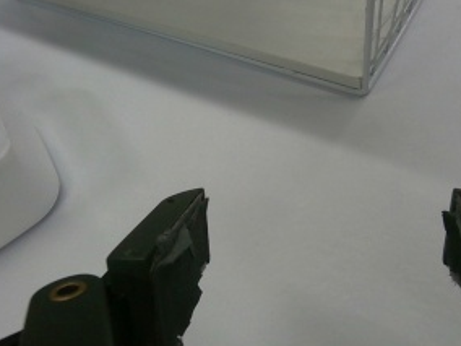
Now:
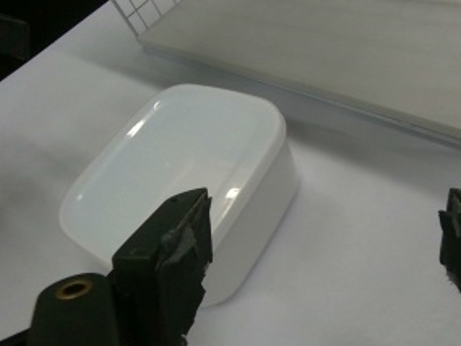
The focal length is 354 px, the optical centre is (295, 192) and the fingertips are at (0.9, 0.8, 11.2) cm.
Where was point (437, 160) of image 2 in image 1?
[316, 104]
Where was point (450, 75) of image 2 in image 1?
[329, 24]
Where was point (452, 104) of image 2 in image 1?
[329, 51]
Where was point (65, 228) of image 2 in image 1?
out of view
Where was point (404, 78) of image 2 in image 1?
[287, 27]
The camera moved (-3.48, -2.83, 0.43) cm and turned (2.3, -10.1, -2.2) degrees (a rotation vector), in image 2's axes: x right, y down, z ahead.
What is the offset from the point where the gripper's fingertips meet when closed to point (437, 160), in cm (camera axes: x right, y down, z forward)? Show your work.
Same point in image 1: (316, 104)
Lens distortion: small
With the camera's turn undone = (316, 104) rotated by (-2.3, 10.1, 2.2) degrees = (383, 119)
Shift in x = 383 - 437 = -54 px
Pixels from centre = 383 - 295 = 88 px
Depth = (focal length * move right - pixels from centre * move ahead) / shift = (354 * (-3.48) - 88 * 0.43) / (-54) = (-1231.92 - 37.84) / (-54) = -1269.76 / (-54) = 23.5 cm
Right of the camera = (x - centre x) * depth / focal length = (437 - 295) * 23.5 / 354 = 9.4 cm
Down from the camera = (y - centre y) * depth / focal length = (160 - 192) * 23.5 / 354 = -2.1 cm
Offset = (right, down, depth) - fingertips = (9.4, -2.1, 23.5) - (0.9, 0.8, 11.2) = (8.5, -2.9, 12.3) cm
Is that point where the fingertips would close? no
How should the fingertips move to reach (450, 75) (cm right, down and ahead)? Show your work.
Same point in image 1: (329, 24)
Lens distortion: small
With the camera's turn undone = (329, 24) rotated by (-2.3, 10.1, 2.2) degrees = (399, 38)
Shift in x = 399 - 450 = -51 px
Pixels from centre = 399 - 295 = 104 px
Depth = (focal length * move right - pixels from centre * move ahead) / shift = (354 * (-3.48) - 104 * 0.43) / (-51) = (-1231.92 - 44.72) / (-51) = -1276.64 / (-51) = 25.0 cm
Right of the camera = (x - centre x) * depth / focal length = (450 - 295) * 25.0 / 354 = 10.9 cm
Down from the camera = (y - centre y) * depth / focal length = (75 - 192) * 25.0 / 354 = -8.3 cm
Offset = (right, down, depth) - fingertips = (10.9, -8.3, 25.0) - (0.9, 0.8, 11.2) = (10.0, -9.1, 13.8) cm
Is that point where the fingertips would close? no
